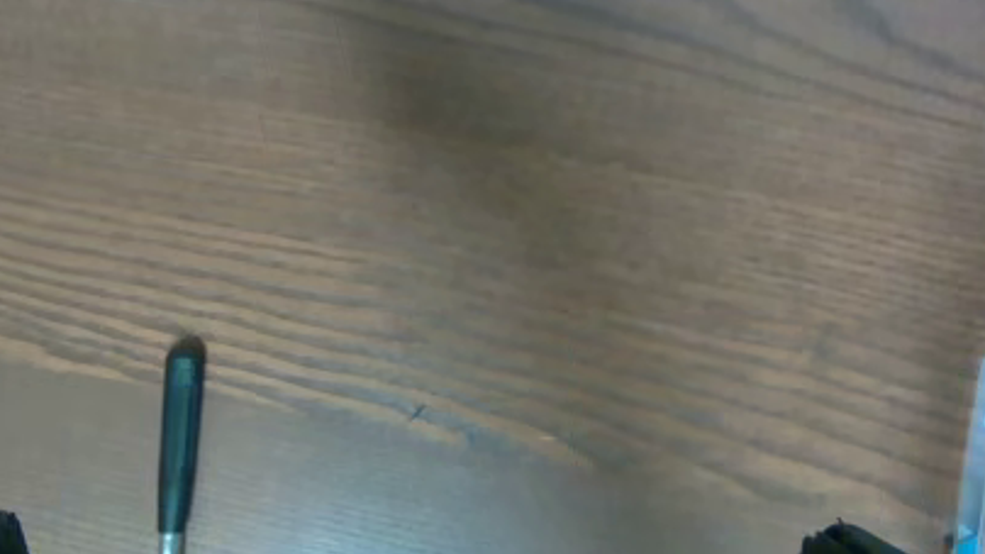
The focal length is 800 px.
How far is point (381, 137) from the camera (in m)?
0.39
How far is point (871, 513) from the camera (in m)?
0.36
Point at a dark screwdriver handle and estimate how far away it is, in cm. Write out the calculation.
Position in the image: (186, 355)
Endpoints: (176, 533), (186, 338)
Size in pixels = √((186 - 176)² + (533 - 338)²) = 195 px
True size ≈ 8.9 cm
Depth = focal length × true size / size in pixels = 800 × 8.9 / 195 = 36.5 cm
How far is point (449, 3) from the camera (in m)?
0.40
